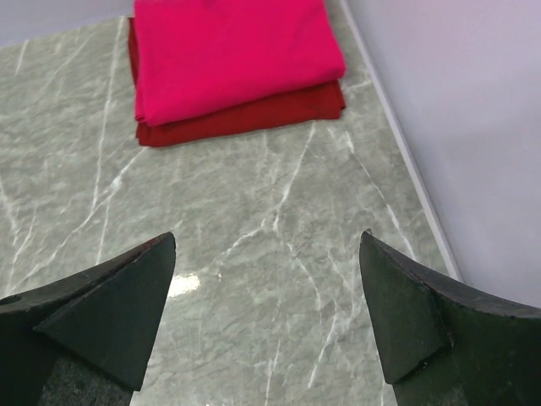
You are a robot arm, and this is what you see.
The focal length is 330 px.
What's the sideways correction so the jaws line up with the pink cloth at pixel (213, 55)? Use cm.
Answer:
Roughly 7.7 cm to the left.
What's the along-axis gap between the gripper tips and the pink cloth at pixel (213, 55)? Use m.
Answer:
Something like 0.325 m.
